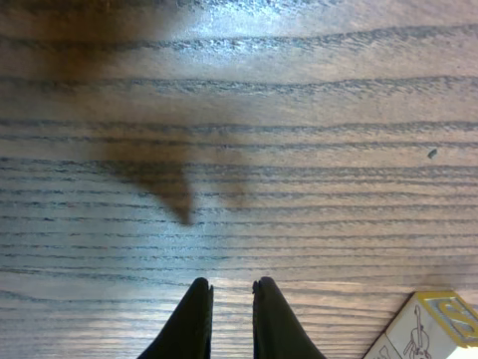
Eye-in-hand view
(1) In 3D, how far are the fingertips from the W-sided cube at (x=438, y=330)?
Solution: around 11 cm
